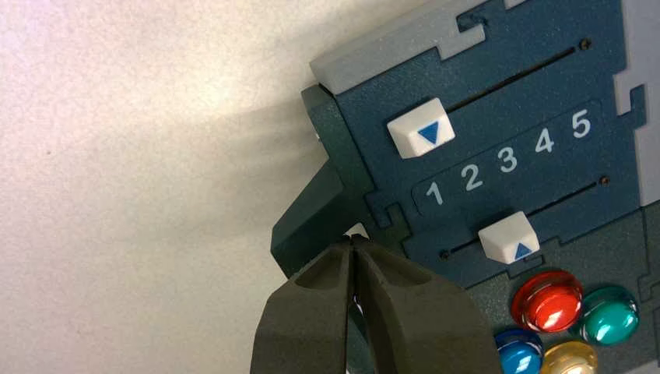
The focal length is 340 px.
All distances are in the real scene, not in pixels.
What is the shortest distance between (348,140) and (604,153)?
0.343 ft

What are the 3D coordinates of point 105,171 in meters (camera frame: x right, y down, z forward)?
(-0.133, -0.010, 0.198)

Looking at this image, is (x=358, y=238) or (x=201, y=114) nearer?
(x=358, y=238)

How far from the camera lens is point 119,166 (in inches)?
7.81

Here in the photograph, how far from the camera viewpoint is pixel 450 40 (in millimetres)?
110

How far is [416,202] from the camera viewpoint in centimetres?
12.9

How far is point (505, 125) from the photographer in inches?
4.84

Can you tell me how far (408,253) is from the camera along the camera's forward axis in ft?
0.452

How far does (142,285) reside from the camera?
228mm

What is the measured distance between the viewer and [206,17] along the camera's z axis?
176 mm

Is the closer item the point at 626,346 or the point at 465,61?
the point at 465,61

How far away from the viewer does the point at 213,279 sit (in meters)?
0.232

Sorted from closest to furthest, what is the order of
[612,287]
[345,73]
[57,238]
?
1. [345,73]
2. [612,287]
3. [57,238]

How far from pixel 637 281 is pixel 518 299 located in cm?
6.2

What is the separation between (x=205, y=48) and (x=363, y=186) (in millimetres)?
123

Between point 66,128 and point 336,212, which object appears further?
point 66,128

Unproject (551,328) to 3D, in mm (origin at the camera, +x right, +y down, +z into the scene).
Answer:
(99, 62, 149)

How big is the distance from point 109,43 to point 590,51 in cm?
21.7

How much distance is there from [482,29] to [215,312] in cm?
23.5

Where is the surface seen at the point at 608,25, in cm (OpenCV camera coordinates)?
(9.7, -5.7, 11.6)

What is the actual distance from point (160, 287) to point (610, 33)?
27.1 cm

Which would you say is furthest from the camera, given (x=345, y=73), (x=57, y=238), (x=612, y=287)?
(x=57, y=238)

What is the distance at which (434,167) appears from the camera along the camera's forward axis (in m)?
0.125
